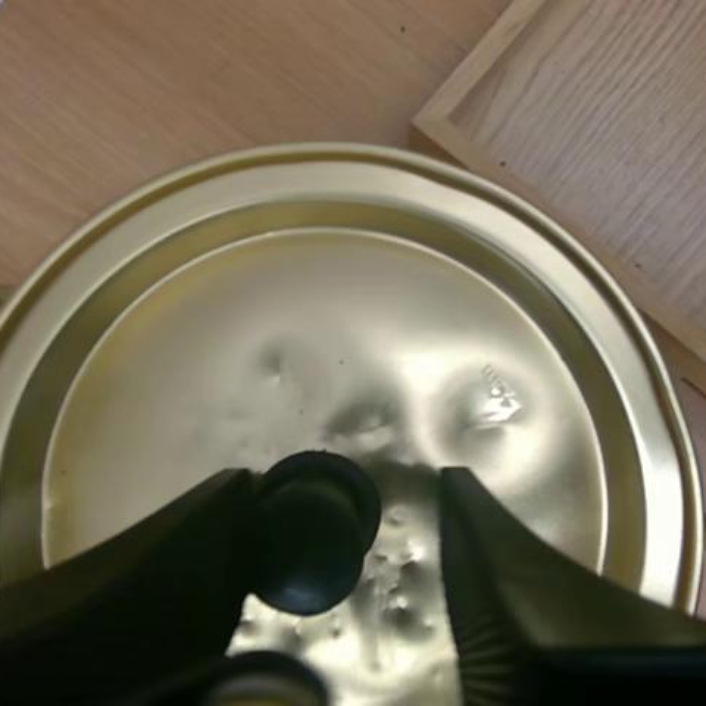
What gripper opening do I need for the black knob @ <312, 508>? (in millimetres) No need to be exact.
24 millimetres
How far is the lid @ <369, 325> from where the picture was taken? (in millimetres) No need to be exact.
134 millimetres
